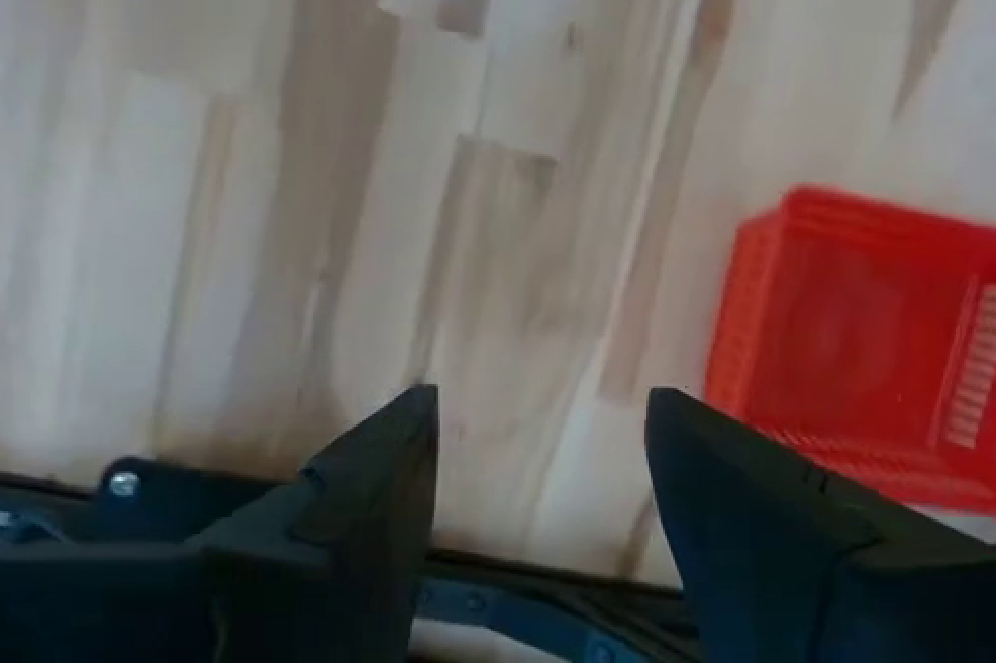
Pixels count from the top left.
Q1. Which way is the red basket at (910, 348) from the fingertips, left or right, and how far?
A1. Right by 190 mm.

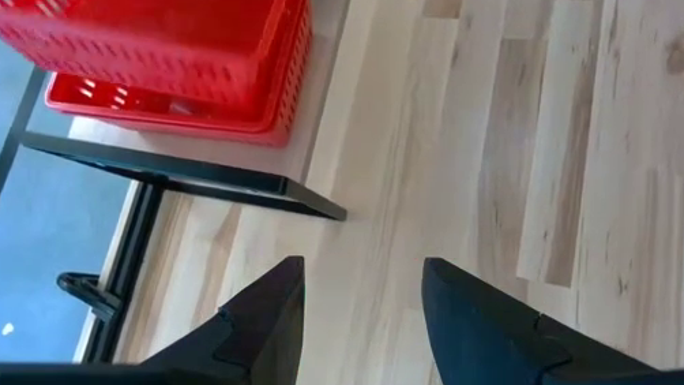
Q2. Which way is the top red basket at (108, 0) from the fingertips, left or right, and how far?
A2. Left by 164 mm.

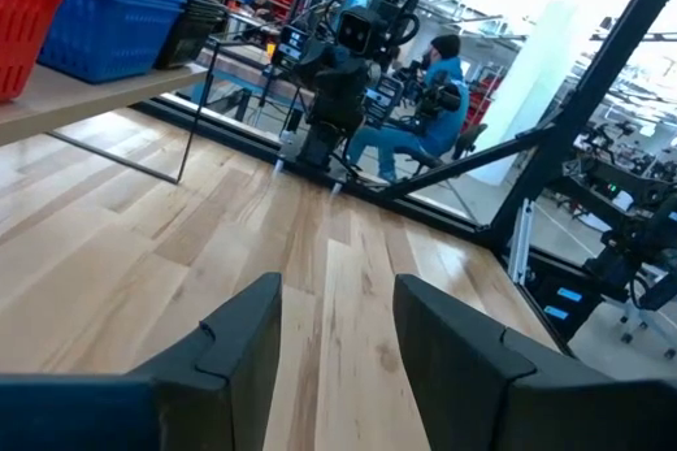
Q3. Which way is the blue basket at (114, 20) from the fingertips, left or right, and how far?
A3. Left by 131 mm.

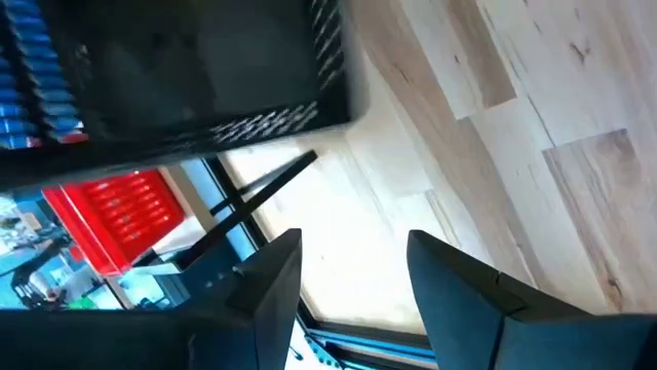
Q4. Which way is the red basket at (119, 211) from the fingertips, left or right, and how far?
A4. Left by 168 mm.

